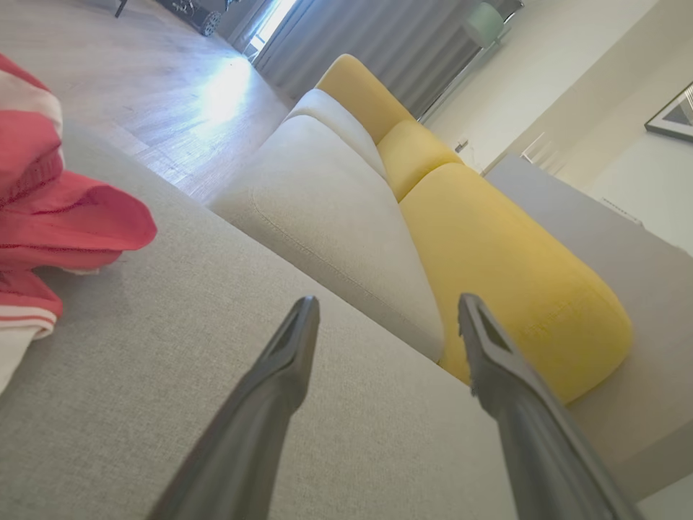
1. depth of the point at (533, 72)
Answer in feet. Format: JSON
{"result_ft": 7.0}
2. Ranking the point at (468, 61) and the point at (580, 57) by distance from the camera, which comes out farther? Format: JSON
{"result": "point at (468, 61)"}
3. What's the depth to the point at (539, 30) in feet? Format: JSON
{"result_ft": 8.0}
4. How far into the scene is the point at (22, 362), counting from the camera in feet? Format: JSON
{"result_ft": 0.7}
